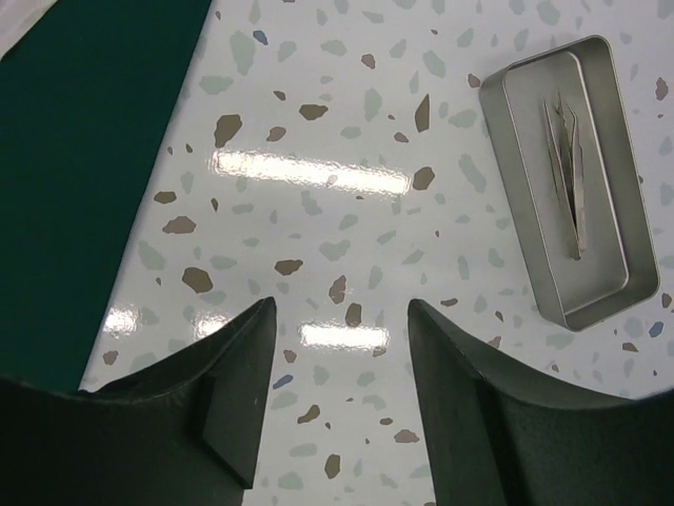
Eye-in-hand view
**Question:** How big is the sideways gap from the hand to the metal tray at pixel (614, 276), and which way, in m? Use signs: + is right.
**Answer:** 0.226

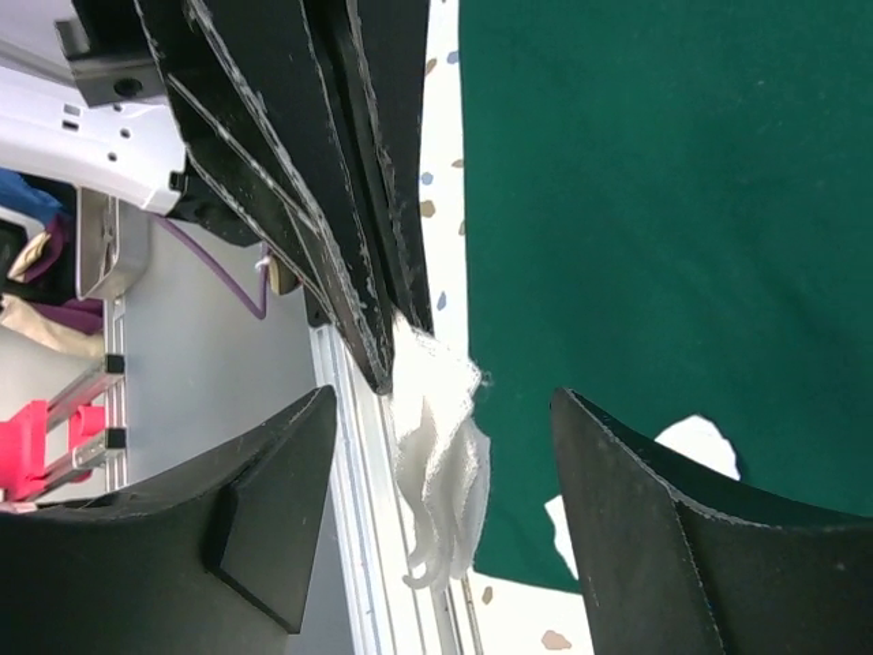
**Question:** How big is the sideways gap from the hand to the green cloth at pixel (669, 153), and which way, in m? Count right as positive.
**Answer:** 0.128

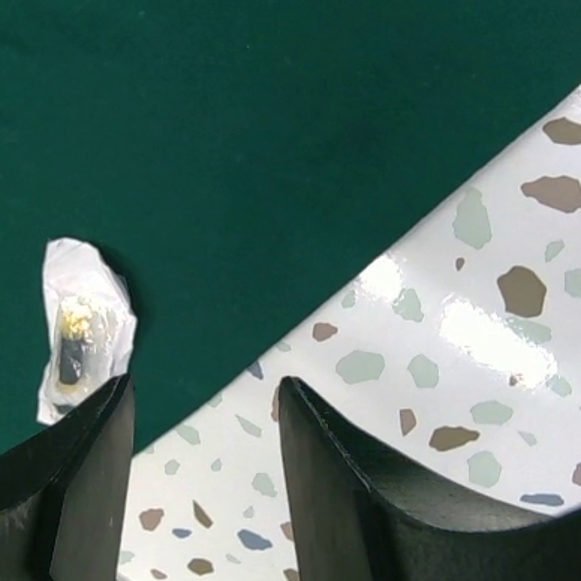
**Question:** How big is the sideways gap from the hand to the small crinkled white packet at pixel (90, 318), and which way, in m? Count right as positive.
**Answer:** -0.056

